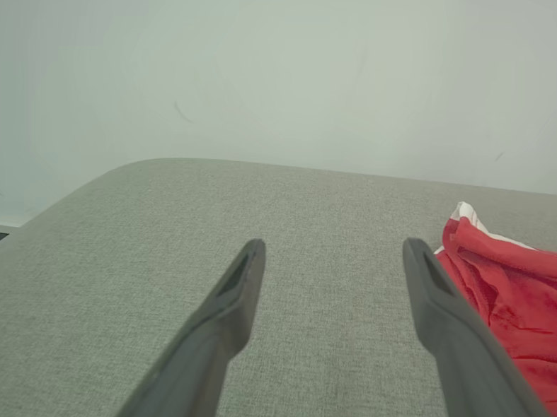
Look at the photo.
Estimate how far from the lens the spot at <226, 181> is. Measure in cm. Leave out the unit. 44.1
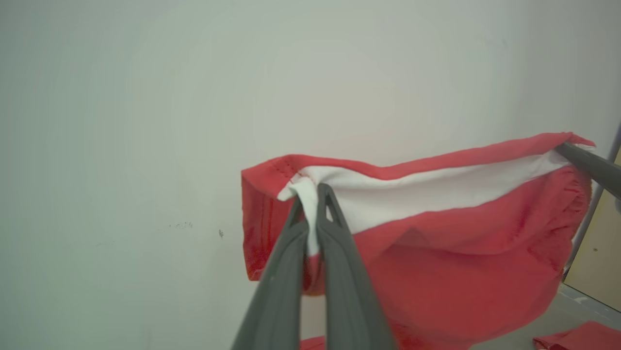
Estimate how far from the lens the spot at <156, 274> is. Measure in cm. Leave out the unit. 24.1
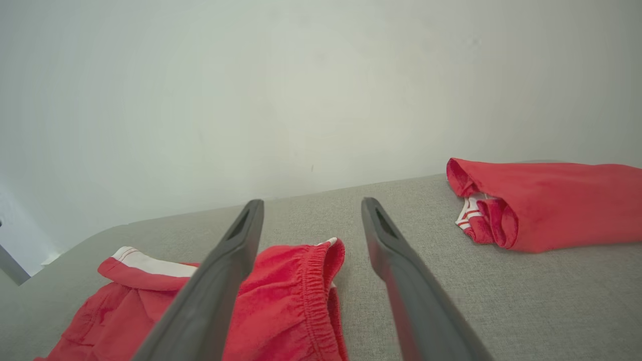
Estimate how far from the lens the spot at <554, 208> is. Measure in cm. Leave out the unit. 25.1
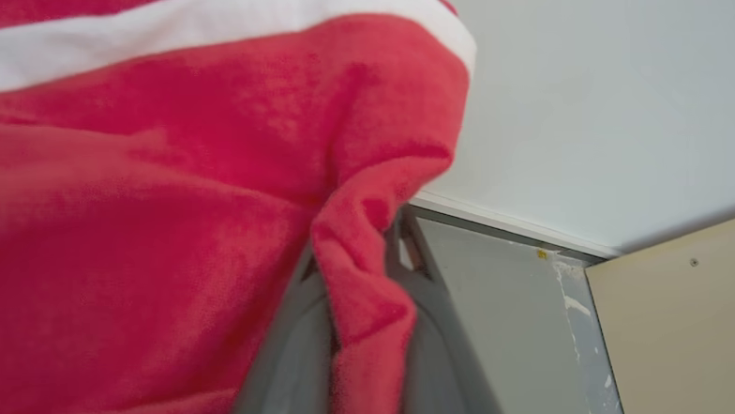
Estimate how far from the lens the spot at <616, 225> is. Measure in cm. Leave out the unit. 65.4
